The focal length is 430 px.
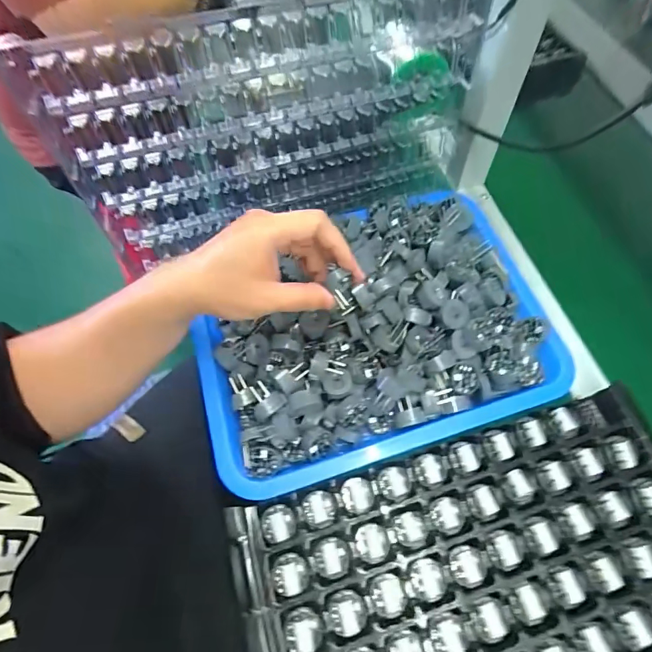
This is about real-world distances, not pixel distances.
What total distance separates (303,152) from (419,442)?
0.949 ft

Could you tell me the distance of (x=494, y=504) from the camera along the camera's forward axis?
34.6 centimetres

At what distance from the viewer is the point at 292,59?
0.36 m

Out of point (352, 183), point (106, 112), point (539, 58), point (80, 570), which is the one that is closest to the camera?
point (106, 112)

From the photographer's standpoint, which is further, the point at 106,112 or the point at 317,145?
the point at 317,145

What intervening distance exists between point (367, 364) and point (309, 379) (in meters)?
0.06

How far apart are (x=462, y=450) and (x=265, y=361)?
0.19 meters

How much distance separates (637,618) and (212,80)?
51.8 cm

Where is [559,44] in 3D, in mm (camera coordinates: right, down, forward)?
(389, -467, 697)

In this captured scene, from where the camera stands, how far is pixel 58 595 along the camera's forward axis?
0.38 metres

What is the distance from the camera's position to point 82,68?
1.062 ft

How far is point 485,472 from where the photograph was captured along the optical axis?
35.1 cm

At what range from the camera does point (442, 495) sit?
14.00 inches

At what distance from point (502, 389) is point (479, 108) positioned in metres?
0.30

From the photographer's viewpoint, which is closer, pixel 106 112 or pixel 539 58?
pixel 106 112

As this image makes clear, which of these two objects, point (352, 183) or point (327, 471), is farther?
point (352, 183)

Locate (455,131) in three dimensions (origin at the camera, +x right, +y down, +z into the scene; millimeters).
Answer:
(142, -212, 464)

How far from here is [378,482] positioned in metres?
0.36

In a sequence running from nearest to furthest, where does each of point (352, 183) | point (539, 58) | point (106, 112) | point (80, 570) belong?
point (106, 112)
point (80, 570)
point (352, 183)
point (539, 58)

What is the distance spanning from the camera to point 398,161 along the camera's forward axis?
1.535 ft

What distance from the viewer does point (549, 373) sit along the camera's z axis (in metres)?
0.39

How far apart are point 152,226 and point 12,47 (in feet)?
0.53

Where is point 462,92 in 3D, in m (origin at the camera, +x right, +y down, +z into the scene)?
(0.139, -0.236, 0.430)
